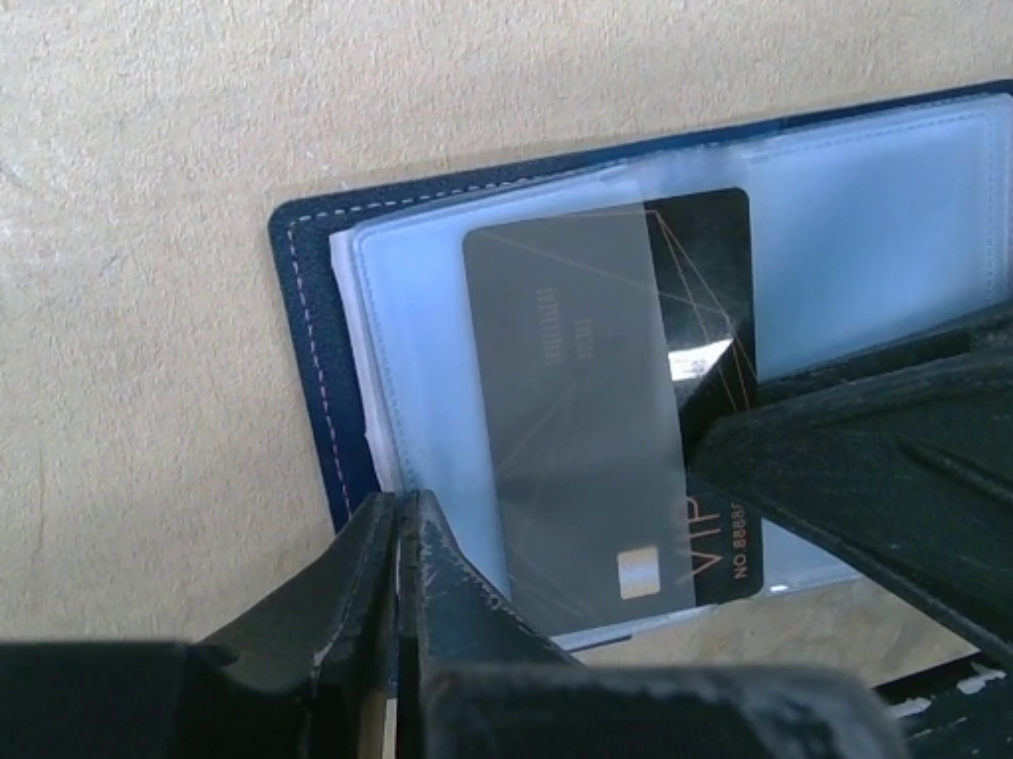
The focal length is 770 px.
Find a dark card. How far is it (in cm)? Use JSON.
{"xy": [587, 363], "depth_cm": 14.5}
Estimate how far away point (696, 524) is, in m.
0.16
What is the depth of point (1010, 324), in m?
0.13
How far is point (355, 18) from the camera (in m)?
0.14
